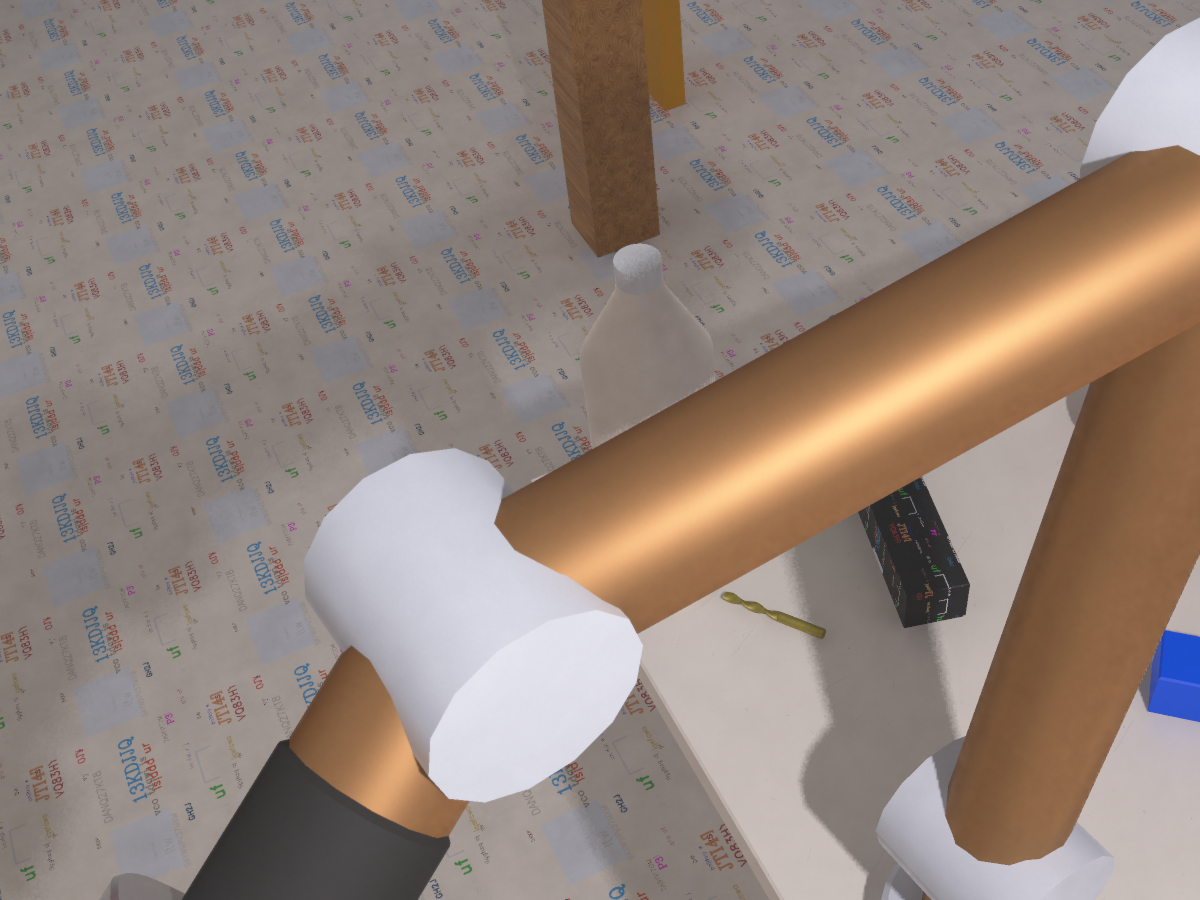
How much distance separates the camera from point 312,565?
54.1 cm

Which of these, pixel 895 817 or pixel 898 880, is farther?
pixel 898 880

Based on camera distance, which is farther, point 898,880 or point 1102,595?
point 898,880

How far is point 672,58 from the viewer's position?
2.729 meters

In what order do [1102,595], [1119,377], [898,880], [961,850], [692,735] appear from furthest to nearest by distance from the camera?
[692,735] → [898,880] → [961,850] → [1102,595] → [1119,377]

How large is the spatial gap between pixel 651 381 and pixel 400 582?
0.444 m

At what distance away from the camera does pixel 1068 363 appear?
1.707 feet

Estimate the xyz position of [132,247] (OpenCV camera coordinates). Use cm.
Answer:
(-84.6, -36.6, 267.1)

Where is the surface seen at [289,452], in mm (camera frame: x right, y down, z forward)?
(-480, 4, 2280)

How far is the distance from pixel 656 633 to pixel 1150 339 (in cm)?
61.4

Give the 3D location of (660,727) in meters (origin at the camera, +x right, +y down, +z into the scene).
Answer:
(0.077, 0.354, 1.883)

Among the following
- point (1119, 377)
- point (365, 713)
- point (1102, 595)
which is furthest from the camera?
point (1102, 595)

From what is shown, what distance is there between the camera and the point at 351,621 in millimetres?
522

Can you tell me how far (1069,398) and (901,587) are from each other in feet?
0.895

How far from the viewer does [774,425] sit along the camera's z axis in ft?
1.683

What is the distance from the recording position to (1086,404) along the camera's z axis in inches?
24.71

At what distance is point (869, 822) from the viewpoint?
0.977 metres

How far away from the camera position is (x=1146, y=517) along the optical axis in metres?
0.616

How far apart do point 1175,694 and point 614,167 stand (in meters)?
1.594

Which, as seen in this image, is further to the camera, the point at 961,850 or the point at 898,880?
the point at 898,880

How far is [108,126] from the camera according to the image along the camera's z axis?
2.949 m

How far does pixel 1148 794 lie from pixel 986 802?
26.6 cm

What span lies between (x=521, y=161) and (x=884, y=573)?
1786mm
